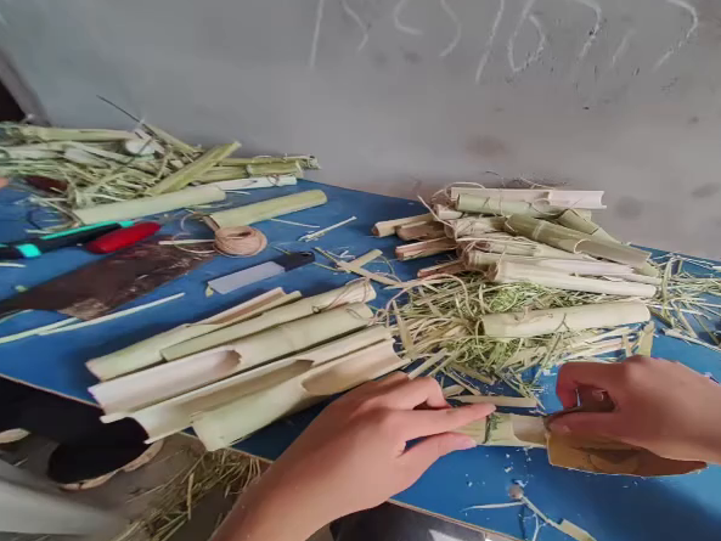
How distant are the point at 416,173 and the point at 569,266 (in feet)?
1.313

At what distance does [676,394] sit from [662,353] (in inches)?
8.96

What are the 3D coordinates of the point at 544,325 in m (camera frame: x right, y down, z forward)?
(0.195, 0.077, 0.375)

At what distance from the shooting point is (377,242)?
60.3cm

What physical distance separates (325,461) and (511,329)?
0.752 feet

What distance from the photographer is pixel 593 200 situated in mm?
562

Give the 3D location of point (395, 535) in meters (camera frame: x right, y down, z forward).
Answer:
(0.037, 0.399, 0.416)

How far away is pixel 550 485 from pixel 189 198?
709 mm

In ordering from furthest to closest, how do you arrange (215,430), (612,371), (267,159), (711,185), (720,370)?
(267,159), (711,185), (720,370), (215,430), (612,371)

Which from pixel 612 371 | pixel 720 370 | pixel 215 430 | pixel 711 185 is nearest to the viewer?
pixel 612 371

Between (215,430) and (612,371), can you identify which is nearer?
(612,371)

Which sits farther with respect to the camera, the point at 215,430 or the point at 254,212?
the point at 254,212

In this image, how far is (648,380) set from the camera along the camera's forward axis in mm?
203

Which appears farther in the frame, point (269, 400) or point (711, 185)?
point (711, 185)

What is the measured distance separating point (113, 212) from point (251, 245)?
0.231m

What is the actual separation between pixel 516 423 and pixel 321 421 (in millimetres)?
150

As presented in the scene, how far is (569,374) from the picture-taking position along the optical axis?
0.259 m

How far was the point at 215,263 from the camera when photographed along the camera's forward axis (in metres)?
0.548

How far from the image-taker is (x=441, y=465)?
0.884 ft

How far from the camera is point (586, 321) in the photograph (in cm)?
38.9

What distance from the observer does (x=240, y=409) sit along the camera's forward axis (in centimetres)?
30.0

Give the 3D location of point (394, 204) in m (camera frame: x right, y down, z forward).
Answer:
(0.070, -0.168, 0.760)

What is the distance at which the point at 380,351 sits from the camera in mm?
374
